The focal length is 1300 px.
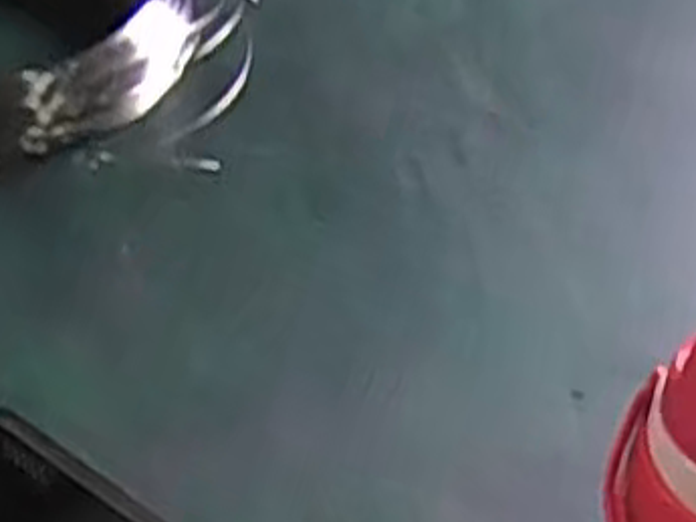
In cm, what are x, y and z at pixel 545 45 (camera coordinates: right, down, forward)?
(21.8, -23.6, 146.1)

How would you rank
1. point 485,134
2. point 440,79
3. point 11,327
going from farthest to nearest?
1. point 440,79
2. point 485,134
3. point 11,327

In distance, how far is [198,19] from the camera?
4.160ft

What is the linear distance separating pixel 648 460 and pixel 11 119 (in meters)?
0.69

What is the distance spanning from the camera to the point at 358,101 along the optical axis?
1.24m

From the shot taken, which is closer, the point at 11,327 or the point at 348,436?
the point at 348,436

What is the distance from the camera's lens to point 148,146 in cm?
113.8

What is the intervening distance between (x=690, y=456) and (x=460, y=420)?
0.26 meters

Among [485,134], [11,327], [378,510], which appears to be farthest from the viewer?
[485,134]

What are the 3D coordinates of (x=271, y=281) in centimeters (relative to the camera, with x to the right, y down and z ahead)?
(-5.7, 1.5, 97.8)

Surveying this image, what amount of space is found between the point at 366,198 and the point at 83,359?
302mm

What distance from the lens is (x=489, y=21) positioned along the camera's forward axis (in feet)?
4.67

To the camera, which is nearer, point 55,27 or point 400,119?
point 400,119

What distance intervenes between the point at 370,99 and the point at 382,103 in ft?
0.04

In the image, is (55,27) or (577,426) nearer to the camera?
(577,426)

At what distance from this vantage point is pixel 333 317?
0.96 metres

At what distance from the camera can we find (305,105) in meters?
1.22

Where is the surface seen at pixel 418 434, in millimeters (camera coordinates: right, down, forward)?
(47, 115, 856)

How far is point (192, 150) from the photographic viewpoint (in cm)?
114.1

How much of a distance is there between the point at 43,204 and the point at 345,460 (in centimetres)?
37.1

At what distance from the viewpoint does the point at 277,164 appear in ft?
3.73

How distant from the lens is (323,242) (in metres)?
1.05

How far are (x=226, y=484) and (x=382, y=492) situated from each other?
3.97 inches
